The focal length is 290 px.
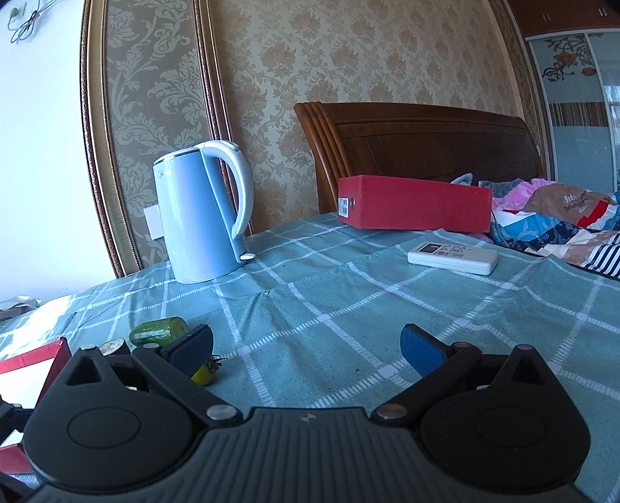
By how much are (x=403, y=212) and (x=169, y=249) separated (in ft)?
1.419

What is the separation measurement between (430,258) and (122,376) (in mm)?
361

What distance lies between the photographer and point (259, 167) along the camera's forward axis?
2.801ft

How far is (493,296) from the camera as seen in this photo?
256 mm

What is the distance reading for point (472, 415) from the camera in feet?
0.163

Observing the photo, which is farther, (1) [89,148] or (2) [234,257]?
(1) [89,148]

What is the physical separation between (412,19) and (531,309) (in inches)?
58.59

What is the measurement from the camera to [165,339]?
10.81 inches

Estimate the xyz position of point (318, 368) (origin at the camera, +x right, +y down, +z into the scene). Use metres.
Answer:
(0.009, 0.090, 0.224)

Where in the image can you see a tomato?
[205,373]

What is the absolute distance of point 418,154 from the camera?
99.3 cm

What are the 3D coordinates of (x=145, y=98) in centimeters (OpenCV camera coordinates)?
(-44.8, -44.0, 62.0)

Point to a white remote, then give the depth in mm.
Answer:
(453,257), 334 mm

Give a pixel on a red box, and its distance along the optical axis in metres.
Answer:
(415, 203), 0.496 metres

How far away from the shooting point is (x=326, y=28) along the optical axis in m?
0.843

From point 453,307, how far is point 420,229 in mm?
275

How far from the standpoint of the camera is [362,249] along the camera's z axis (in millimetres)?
478

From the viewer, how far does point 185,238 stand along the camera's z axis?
1.539 ft

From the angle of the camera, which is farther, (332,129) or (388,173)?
(388,173)
